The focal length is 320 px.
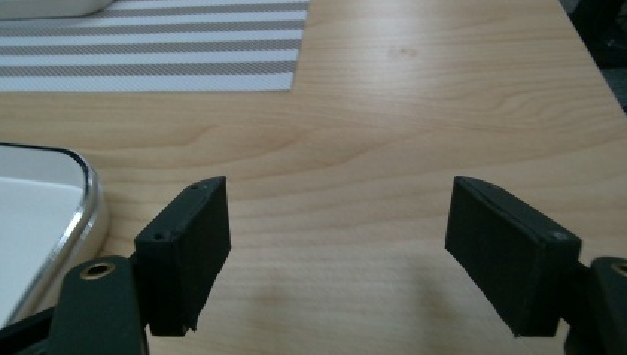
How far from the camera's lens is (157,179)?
0.505ft

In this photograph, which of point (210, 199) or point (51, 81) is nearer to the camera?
point (210, 199)

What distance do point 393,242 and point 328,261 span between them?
0.027m

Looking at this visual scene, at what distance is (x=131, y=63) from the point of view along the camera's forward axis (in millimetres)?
209

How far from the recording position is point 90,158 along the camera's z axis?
0.166 m

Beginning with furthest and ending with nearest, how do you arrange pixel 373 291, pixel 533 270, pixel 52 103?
pixel 52 103, pixel 373 291, pixel 533 270

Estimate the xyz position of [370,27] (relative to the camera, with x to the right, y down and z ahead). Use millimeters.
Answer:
(36, -96, 207)

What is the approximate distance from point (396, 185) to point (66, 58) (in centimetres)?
23.7

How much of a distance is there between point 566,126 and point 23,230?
0.250 meters

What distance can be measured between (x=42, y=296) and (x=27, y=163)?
0.242ft

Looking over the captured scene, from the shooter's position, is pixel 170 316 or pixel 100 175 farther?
pixel 100 175

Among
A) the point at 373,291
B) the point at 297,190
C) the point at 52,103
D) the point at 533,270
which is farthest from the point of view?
the point at 52,103

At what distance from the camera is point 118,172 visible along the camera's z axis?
15.9cm

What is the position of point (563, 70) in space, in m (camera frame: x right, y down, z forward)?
(0.132, -0.056, 0.170)

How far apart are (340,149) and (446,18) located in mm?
124

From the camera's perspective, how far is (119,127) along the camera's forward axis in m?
0.176

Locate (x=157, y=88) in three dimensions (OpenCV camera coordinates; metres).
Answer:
(-0.093, -0.053, 0.192)

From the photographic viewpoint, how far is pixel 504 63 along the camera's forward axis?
0.177 metres

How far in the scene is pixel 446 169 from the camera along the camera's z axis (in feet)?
0.467

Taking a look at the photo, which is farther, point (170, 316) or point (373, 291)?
point (373, 291)

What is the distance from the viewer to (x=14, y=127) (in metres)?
0.185

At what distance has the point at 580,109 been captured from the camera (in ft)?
0.505

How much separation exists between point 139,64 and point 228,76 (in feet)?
0.215
